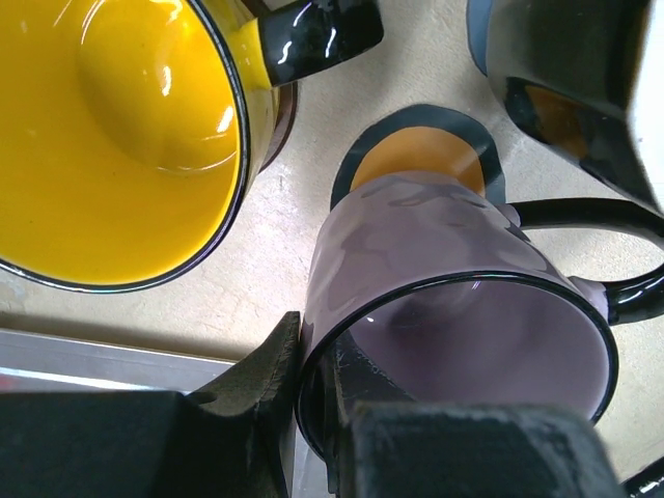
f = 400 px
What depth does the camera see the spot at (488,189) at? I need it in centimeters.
18.9
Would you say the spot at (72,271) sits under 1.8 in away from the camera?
no
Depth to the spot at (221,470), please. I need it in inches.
1.7
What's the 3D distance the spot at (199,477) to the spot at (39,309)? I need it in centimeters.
24.5
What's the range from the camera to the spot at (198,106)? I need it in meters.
0.166
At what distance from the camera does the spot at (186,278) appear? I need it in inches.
8.5
